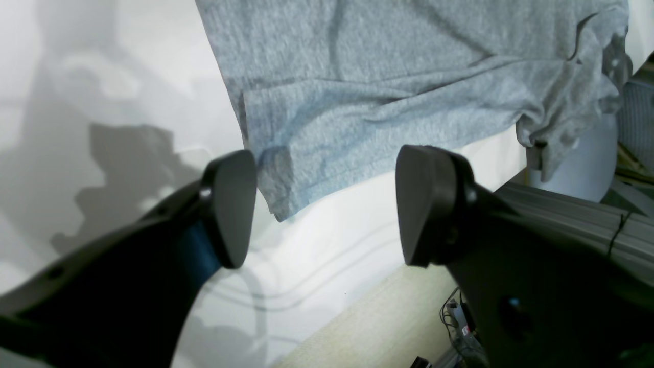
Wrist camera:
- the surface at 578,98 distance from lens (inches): 14.6
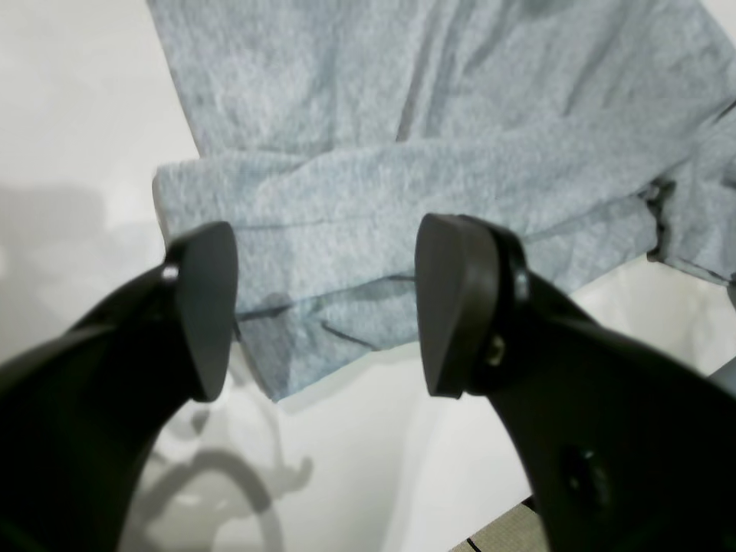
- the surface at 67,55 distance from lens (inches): 8.2
